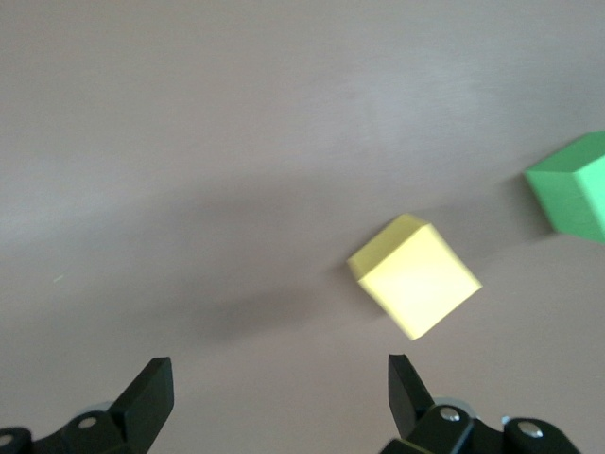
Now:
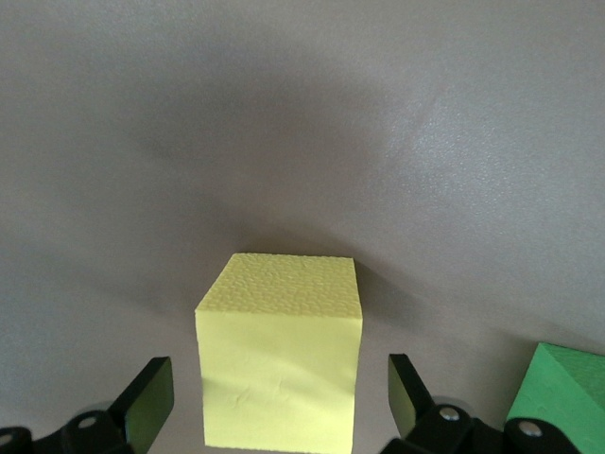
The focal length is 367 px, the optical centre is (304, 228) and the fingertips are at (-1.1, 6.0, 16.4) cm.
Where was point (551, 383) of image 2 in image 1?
[557, 187]
